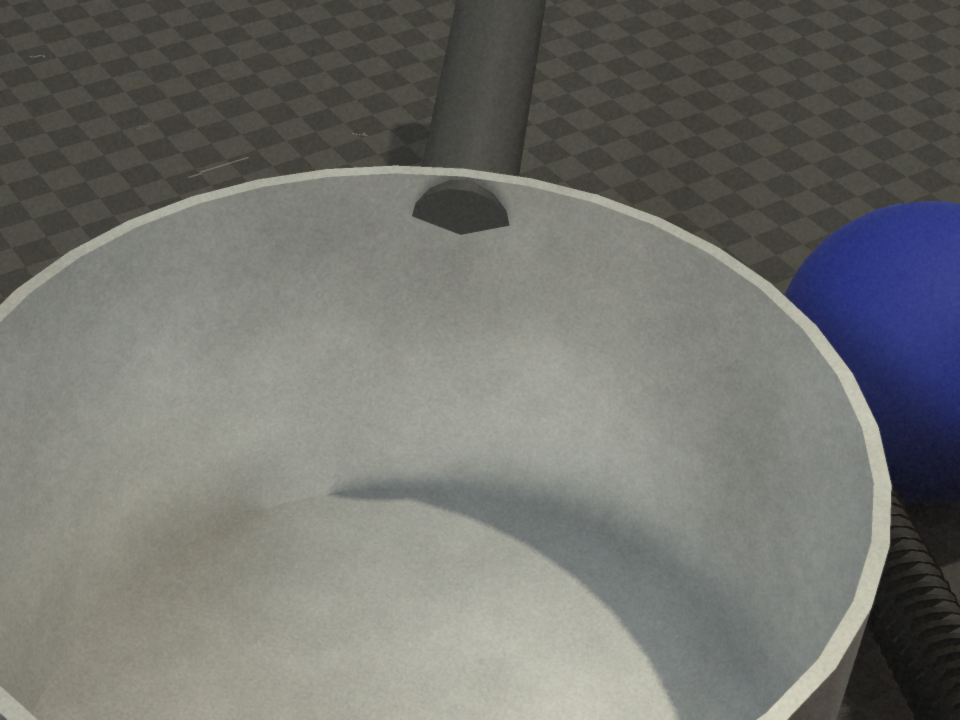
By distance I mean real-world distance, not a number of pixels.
Query: What is the Euclidean distance between point x=889, y=0 and point x=732, y=242? Don't use digits.
Result: Seven inches.
Query: What is the Euclidean distance between point x=13, y=417 and point x=785, y=204? Don't use digits.
Result: Eleven inches.
Query: What is the Euclidean distance between point x=944, y=464 and point x=75, y=542? Don't use digits.
Result: Eight inches.
Query: Please verify whether the lens is less than 40 inches from point x=944, y=464. Return a boolean.
Result: True
Query: From where this photo was taken, how far away is point x=540, y=83? Don't use digits.
Result: Twenty-three inches.
Query: From where this photo was taken, how far away is point x=785, y=204? Don't use digits.
Result: Twenty-one inches.
Query: please estimate depth for point x=75, y=542
Don't use digits.
Result: Fourteen inches.
